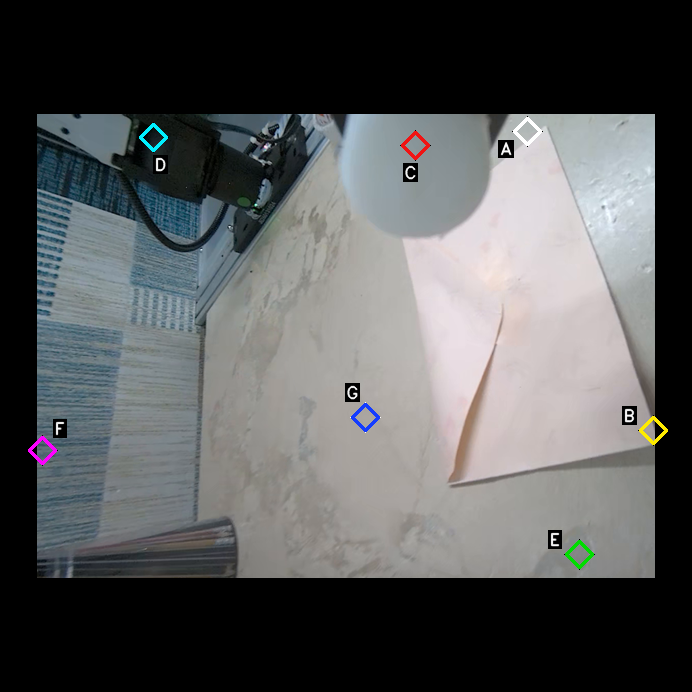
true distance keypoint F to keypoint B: 67.2 cm
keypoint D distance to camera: 39.3 cm
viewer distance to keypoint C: 4.9 cm
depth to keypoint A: 18.0 cm
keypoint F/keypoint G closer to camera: keypoint G
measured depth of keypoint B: 11.4 cm
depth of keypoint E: 13.2 cm
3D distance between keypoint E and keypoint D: 47.8 cm
